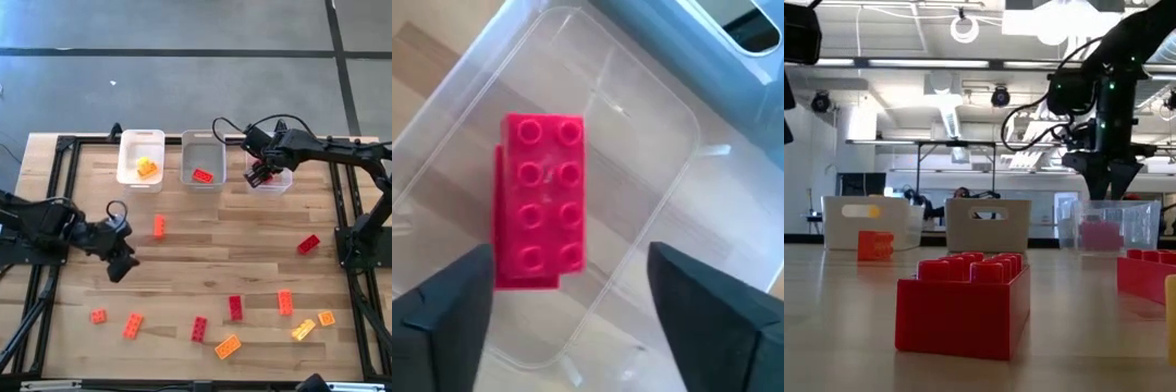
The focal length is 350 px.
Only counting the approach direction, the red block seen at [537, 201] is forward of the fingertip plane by 18 mm.
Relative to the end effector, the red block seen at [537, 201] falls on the left.
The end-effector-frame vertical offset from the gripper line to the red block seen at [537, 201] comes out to 11 mm up.
